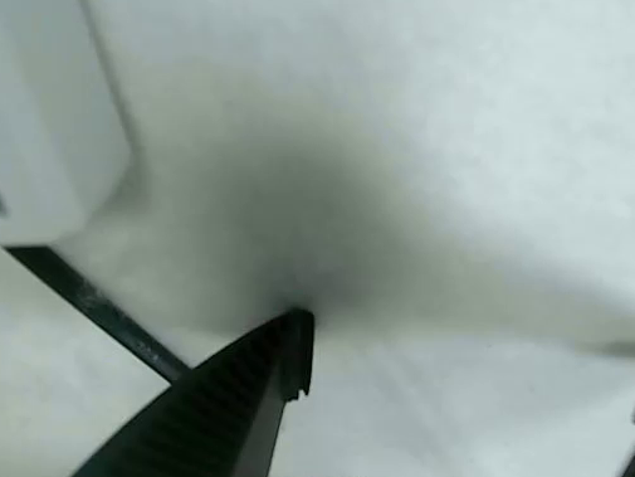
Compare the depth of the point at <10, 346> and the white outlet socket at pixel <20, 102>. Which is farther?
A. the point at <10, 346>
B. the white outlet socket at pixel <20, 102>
A
